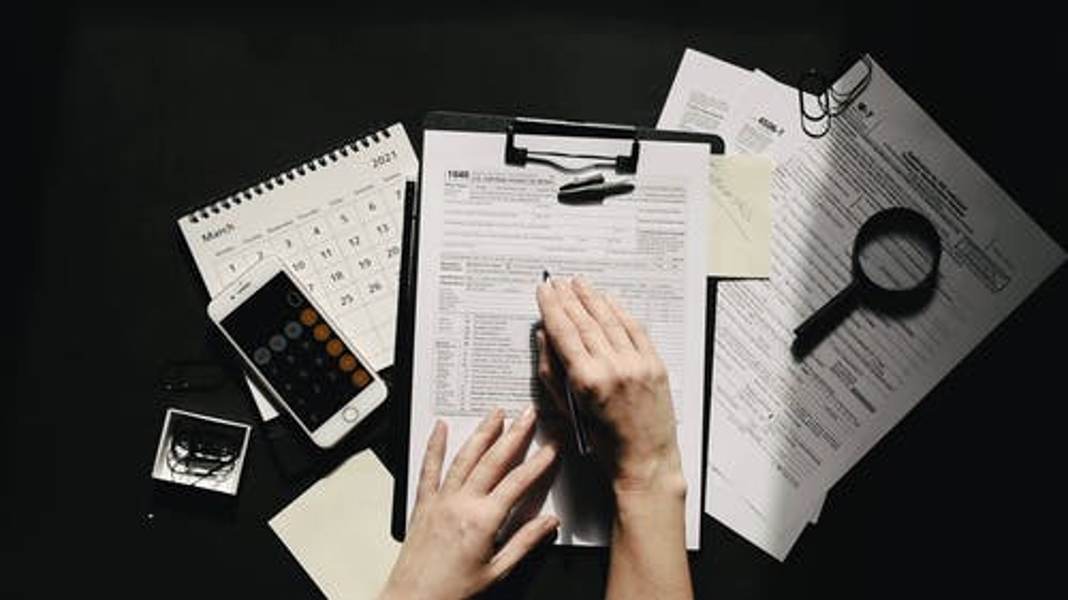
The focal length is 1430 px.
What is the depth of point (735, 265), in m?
1.058
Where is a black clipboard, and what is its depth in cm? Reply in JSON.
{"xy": [411, 265], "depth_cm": 104.3}
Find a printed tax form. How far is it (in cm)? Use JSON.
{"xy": [812, 263], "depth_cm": 106.1}
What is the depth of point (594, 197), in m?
1.045
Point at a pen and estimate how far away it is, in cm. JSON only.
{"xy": [571, 398], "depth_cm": 100.1}
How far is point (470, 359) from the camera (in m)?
1.036
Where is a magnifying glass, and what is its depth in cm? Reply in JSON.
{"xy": [881, 274], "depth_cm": 105.9}
